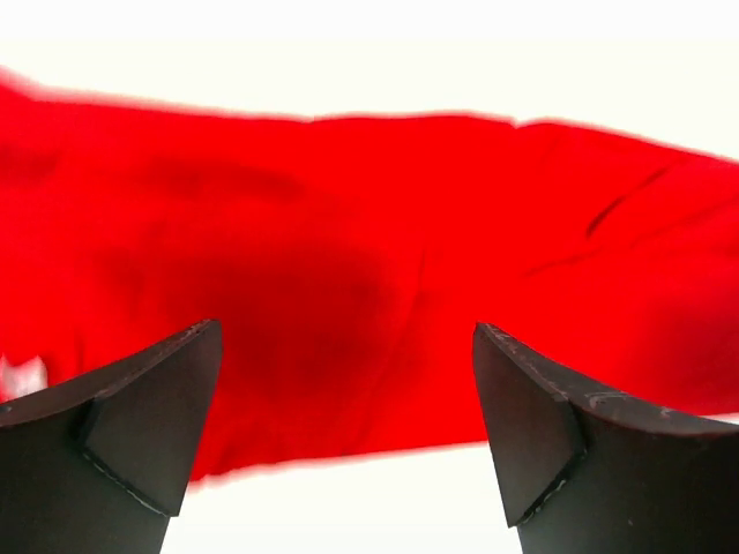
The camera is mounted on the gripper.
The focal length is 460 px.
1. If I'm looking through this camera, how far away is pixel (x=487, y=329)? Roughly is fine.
Approx. 13 cm
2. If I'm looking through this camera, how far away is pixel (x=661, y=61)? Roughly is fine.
Approx. 24 cm
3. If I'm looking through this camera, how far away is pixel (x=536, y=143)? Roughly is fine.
Approx. 24 cm
